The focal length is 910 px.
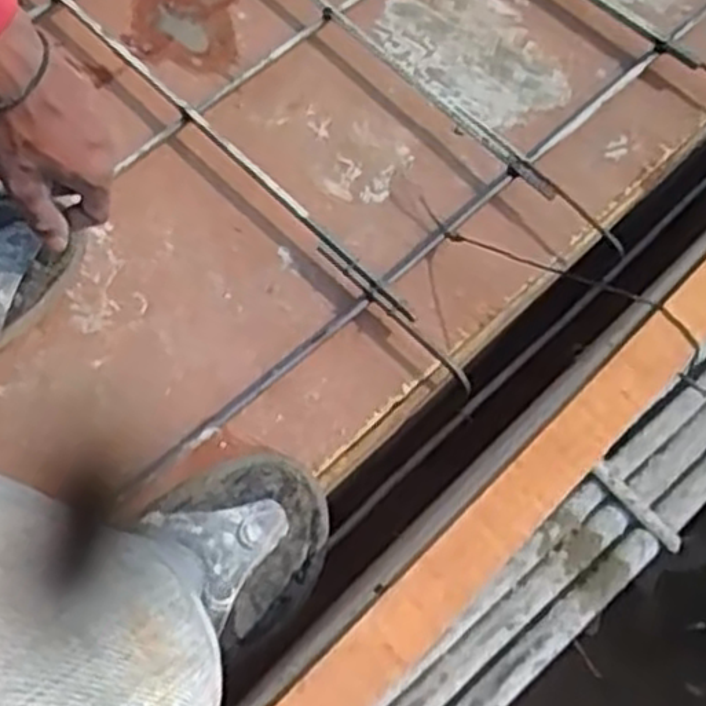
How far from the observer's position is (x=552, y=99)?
2.712ft

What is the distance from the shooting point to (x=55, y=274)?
0.65 metres

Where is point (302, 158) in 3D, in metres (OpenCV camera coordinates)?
(-0.044, -0.169, 0.772)

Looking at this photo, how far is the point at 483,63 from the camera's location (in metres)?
0.84

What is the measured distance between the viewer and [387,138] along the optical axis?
2.599ft

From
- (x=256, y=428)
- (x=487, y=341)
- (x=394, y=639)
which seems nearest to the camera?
(x=394, y=639)

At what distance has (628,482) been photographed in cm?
221.2

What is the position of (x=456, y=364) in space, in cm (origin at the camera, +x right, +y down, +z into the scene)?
(7.7, 0.6, 71.4)

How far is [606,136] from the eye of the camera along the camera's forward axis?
810mm

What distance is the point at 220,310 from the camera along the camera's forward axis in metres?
0.71

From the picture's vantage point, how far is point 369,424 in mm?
701

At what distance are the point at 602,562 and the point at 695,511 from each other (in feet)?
0.78

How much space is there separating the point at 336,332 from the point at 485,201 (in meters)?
0.17

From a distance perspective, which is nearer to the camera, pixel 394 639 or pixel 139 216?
pixel 394 639

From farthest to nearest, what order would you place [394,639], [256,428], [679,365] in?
[256,428] → [679,365] → [394,639]

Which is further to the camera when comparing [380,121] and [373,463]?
[380,121]

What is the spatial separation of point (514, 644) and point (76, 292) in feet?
5.15

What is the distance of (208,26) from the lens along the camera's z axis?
0.81 meters

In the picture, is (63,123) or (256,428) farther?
(256,428)

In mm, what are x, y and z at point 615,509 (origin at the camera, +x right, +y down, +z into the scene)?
(578, 335, 2167)

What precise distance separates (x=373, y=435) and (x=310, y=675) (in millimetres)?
228

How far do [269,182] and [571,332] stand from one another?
269 mm

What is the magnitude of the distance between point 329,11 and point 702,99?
1.162 feet
